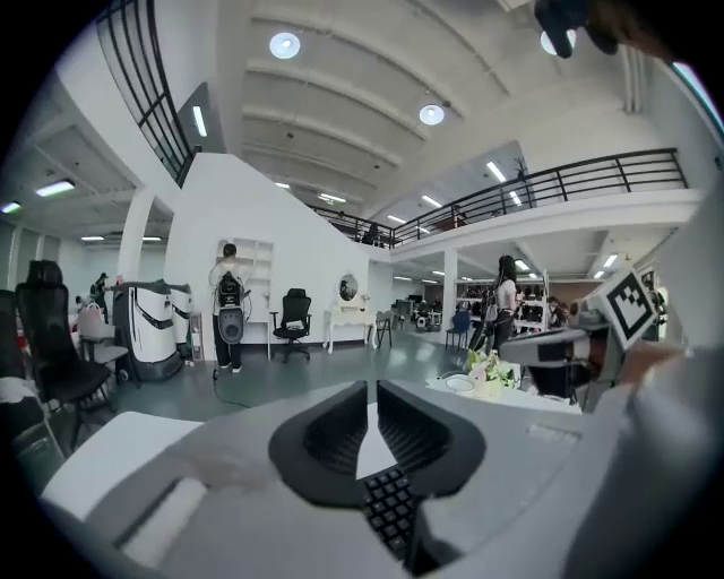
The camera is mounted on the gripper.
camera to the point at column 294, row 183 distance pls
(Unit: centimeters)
597.7 centimeters.

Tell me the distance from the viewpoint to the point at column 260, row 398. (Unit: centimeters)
Roughly 136.8 centimeters from the viewpoint.

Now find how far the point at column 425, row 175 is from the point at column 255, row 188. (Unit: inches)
They're about 189.3 inches apart.

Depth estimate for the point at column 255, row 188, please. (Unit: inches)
The depth is 97.5 inches.

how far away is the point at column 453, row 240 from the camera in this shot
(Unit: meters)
Roughly 3.684 meters from the viewpoint.

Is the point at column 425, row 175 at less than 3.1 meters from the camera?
no

